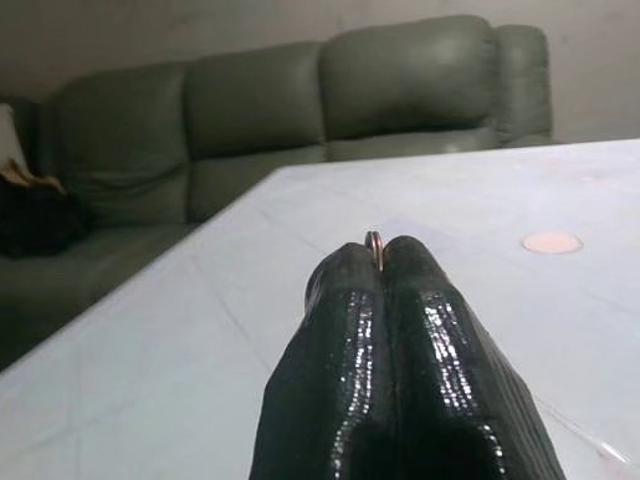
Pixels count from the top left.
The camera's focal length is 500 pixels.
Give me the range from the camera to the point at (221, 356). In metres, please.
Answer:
approx. 0.318 m
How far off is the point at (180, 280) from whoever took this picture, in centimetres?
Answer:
approx. 43.9 cm
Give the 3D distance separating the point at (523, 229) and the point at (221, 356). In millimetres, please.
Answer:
approx. 284 mm
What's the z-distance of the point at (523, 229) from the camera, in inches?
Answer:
approx. 17.3 in
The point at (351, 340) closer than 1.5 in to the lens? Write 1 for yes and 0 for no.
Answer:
0
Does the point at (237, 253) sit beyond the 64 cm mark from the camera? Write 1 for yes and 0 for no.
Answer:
0
